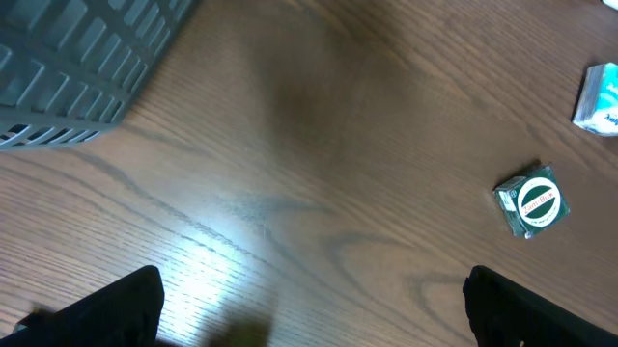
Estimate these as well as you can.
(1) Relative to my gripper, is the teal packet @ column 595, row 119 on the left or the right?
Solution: right
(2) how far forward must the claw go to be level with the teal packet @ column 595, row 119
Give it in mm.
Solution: around 279 mm
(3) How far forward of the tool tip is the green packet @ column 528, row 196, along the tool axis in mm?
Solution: around 234 mm
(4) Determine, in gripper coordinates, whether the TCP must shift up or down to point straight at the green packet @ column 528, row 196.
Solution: down
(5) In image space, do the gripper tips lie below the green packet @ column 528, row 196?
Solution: yes
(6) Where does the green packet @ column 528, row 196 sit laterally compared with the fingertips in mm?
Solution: 245 mm right
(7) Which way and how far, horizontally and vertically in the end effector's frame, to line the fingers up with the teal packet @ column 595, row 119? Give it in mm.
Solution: 327 mm right / 28 mm down
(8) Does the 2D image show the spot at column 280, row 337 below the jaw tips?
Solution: yes
